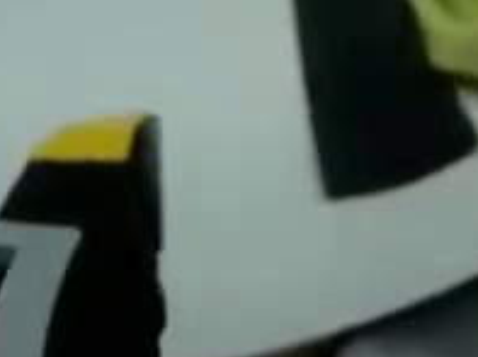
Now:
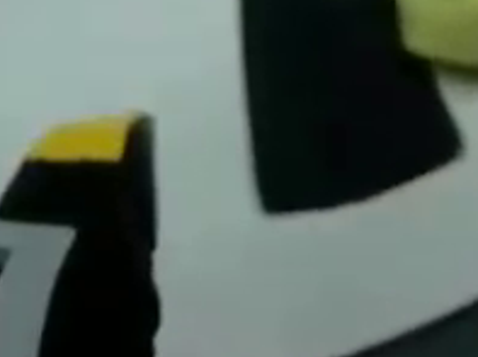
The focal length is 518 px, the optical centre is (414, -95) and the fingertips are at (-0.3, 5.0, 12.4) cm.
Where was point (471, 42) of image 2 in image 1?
out of view
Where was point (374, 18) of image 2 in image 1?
[406, 43]
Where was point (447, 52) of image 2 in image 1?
[463, 67]
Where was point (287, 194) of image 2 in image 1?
[344, 182]
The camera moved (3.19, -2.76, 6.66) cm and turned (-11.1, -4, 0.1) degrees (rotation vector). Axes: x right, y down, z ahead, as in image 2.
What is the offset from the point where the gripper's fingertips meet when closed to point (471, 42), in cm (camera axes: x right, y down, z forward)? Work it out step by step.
Same point in image 1: out of view, so can't triangulate
Depth ≈ 21.1 cm
Right of the camera ≈ 2.4 cm
Down from the camera ≈ 5.8 cm
Offset = (right, down, depth) - fingertips = (2.4, 5.8, 21.1) - (-0.3, 5.0, 12.4) = (2.7, 0.8, 8.7) cm
Between the fingers? no
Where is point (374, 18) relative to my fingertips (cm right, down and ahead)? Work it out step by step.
Same point in image 1: (406, 43)
Lens distortion: small
With the camera's turn undone = (406, 43) rotated by (11.1, 4, -0.1) degrees = (442, -60)
Disparity in y = -60 - 18 = -78 px
Pixels from centre = -60 - (-95) = 35 px
Depth = (focal length * move down - pixels from centre * move ahead) / disparity = (518 * (-2.76) - 35 * 6.66) / (-78) = (-1429.68 - 233.1) / (-78) = -1662.78 / (-78) = 21.3 cm
Right of the camera = (x - centre x) * depth / focal length = (374 - 414) * 21.3 / 518 = -1.6 cm
Down from the camera = (y - centre y) * depth / focal length = (18 - (-95)) * 21.3 / 518 = 4.6 cm
Offset = (right, down, depth) - fingertips = (-1.6, 4.6, 21.3) - (-0.3, 5.0, 12.4) = (-1.3, -0.4, 8.9) cm
Between the fingers? no
